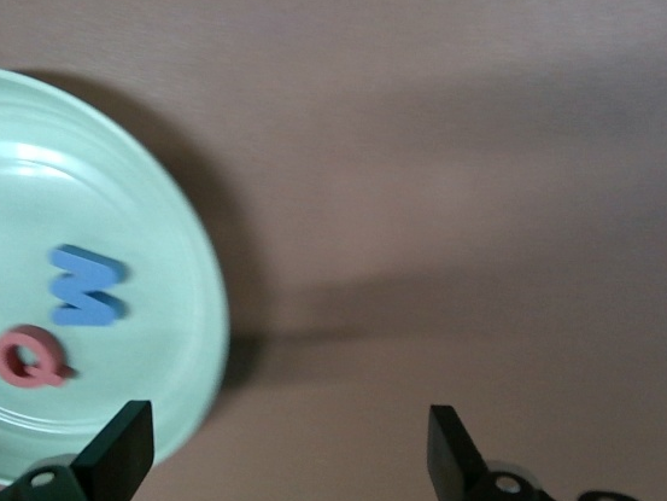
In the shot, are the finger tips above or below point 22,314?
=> below
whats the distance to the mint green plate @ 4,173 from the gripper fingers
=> 168 mm
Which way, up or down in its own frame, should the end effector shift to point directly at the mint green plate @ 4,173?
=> up
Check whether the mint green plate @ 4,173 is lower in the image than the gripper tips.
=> no
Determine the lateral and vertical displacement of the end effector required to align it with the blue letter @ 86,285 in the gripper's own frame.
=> 97 mm left; 42 mm up
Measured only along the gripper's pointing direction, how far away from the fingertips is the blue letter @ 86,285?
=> 52 mm
